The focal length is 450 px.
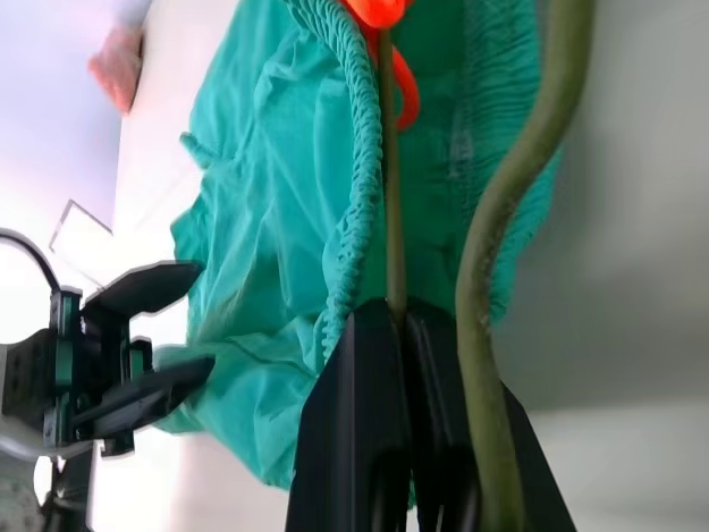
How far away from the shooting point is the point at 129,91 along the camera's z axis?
2.144 feet

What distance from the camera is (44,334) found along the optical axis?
22.5 cm

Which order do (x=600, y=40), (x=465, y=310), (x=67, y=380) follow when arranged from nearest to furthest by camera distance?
(x=465, y=310), (x=600, y=40), (x=67, y=380)

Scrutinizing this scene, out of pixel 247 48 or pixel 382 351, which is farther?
pixel 247 48

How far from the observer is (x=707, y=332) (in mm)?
103

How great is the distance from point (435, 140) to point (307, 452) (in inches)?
4.24

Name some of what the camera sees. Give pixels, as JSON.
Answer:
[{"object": "olive wire hanger", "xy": [388, 190]}]

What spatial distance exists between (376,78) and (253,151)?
152mm

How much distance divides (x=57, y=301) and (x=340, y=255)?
209 millimetres

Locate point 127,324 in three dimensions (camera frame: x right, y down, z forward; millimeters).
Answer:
(-135, 35, 261)

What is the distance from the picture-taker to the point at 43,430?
21.4 cm

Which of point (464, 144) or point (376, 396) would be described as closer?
point (376, 396)

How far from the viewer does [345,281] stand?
0.093 m

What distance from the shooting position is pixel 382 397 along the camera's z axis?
62mm

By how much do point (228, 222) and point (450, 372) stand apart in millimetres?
239

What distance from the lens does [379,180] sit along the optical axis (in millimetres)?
95

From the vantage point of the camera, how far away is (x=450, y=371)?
0.209 feet

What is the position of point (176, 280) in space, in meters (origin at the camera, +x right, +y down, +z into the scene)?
(-0.104, 0.009, 0.260)
